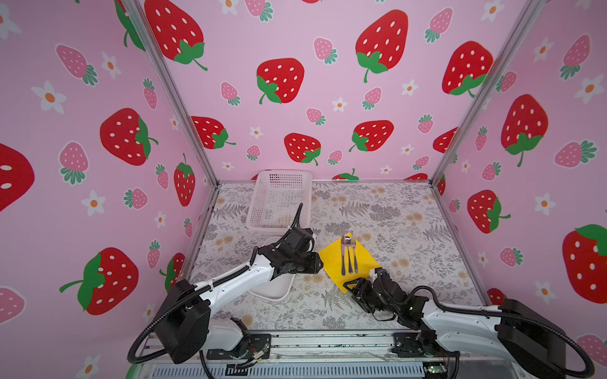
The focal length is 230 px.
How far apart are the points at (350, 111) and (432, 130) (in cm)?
39.5
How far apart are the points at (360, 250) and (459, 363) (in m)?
0.47
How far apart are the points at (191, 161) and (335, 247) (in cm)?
76.8
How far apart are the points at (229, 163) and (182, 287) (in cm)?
84.7
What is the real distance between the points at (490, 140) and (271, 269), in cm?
96.2
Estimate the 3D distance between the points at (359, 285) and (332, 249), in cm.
25.1
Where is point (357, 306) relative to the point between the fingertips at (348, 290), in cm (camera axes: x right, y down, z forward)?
3.3, 5.9, -0.3
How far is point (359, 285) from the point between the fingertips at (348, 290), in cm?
9.5
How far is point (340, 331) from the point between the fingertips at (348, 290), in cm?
13.8
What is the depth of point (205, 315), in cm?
40.8
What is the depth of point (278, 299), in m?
0.80
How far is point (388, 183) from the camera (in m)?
1.24
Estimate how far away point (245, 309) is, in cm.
83.4
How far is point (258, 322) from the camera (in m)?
0.81
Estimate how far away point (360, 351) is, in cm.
74.4
